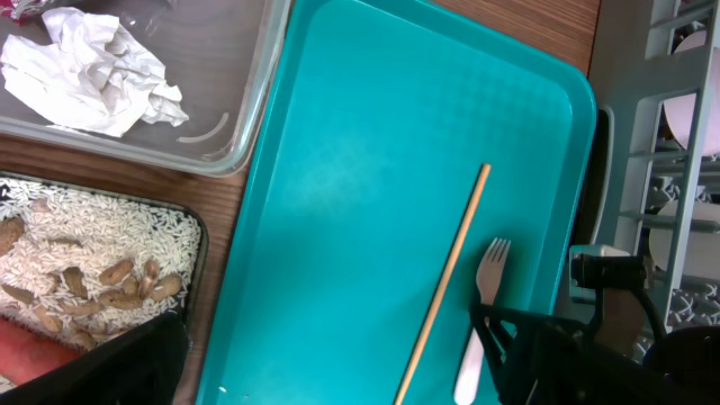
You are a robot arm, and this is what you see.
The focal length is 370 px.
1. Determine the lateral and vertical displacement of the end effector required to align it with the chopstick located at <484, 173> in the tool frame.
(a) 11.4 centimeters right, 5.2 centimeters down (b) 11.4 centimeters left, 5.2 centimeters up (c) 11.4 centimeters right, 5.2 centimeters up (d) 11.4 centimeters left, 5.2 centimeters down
a
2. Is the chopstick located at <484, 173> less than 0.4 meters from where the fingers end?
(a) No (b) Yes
b
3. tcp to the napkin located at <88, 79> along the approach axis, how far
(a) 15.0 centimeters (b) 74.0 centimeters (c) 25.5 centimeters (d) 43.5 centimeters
a
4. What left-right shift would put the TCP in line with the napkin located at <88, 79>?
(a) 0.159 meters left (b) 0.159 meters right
a
